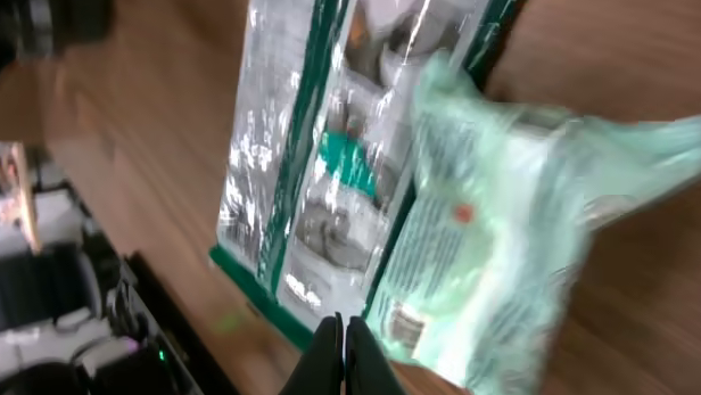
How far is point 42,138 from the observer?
0.66m

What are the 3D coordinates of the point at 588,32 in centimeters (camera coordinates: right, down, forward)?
(7.3, -5.1, 11.4)

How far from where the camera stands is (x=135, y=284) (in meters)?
0.41

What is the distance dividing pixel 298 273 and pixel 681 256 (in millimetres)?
167

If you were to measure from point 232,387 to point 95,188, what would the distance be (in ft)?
1.16

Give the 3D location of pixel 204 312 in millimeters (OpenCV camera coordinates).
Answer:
(-142, 112, 354)

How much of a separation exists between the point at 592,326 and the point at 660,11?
10.1 centimetres

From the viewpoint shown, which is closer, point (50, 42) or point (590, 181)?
point (590, 181)

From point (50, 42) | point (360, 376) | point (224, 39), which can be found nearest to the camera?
point (360, 376)

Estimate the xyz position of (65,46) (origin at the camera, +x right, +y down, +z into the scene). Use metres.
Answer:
(-0.275, -0.146, 0.347)

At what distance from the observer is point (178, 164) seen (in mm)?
319

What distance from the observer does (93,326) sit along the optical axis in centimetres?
240.8

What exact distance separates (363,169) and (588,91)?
0.09 m

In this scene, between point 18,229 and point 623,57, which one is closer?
point 623,57

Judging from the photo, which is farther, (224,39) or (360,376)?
(224,39)

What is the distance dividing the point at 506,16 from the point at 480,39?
0.01 meters

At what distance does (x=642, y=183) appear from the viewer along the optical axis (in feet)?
0.33

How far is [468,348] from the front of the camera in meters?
0.13

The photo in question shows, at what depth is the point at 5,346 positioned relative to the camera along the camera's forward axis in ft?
8.16

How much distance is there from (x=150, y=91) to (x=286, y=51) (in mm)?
198

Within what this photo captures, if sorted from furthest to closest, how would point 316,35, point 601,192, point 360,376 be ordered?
point 316,35 > point 601,192 > point 360,376

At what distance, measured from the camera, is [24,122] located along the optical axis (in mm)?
630

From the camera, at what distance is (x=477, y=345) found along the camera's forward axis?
12.9 centimetres
